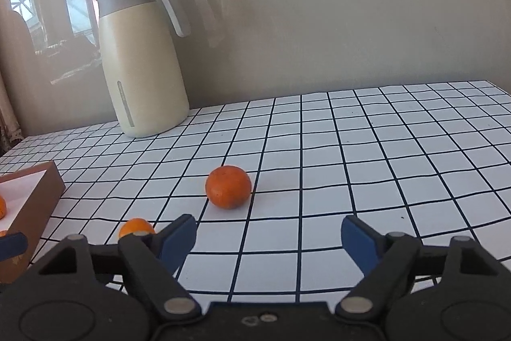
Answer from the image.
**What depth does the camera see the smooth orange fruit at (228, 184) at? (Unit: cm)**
I'd estimate 26.5cm.

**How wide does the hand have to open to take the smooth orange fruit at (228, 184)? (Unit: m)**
About 0.043m, judging by the image.

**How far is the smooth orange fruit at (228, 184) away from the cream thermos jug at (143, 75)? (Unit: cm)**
Close to 27.6cm.

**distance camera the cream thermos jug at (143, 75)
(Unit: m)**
Depth: 0.434m.

